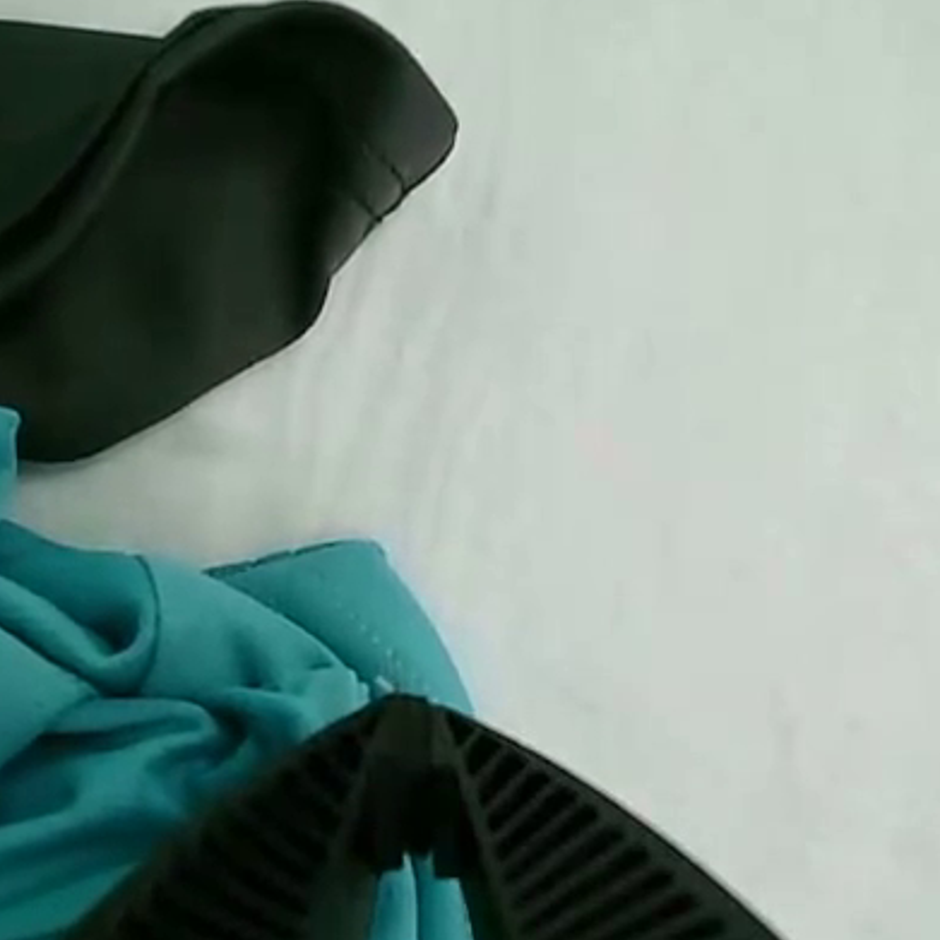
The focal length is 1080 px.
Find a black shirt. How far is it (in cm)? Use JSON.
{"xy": [138, 222], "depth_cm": 15.2}
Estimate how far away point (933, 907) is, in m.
0.156
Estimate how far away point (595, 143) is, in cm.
17.9
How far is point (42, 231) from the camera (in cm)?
14.9
